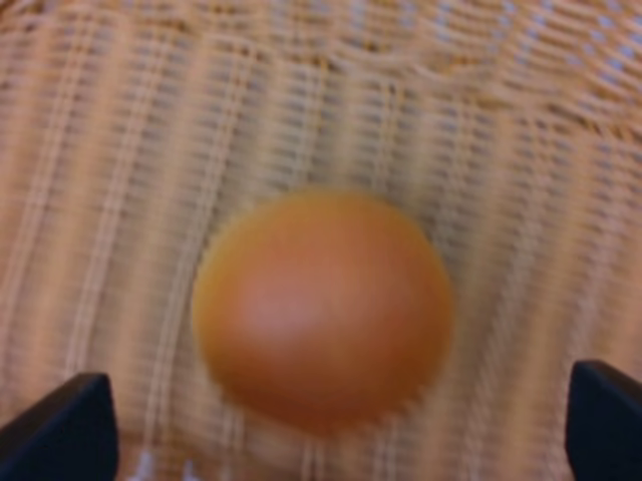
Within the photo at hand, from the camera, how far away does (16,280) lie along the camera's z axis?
190 mm

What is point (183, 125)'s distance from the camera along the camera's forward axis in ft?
0.645

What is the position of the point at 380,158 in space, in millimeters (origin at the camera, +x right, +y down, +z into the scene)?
(20, -28, 197)

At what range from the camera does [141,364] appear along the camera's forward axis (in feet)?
0.622

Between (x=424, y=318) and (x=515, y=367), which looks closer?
(x=424, y=318)

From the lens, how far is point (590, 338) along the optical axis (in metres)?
0.194

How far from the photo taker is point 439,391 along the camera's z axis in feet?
0.630

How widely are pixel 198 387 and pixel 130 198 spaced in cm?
6.3

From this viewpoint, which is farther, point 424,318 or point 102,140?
point 102,140

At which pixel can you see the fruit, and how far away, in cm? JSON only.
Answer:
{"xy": [321, 306], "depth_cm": 14.6}

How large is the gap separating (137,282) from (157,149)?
0.043 m

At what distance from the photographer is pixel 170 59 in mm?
198

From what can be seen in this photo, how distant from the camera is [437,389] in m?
0.192

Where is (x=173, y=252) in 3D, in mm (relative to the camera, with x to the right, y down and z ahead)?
(-47, 2, 192)

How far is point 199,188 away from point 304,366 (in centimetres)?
7.6

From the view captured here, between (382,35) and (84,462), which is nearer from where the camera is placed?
(84,462)

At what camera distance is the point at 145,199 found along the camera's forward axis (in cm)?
19.4

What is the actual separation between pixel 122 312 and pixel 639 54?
173 mm
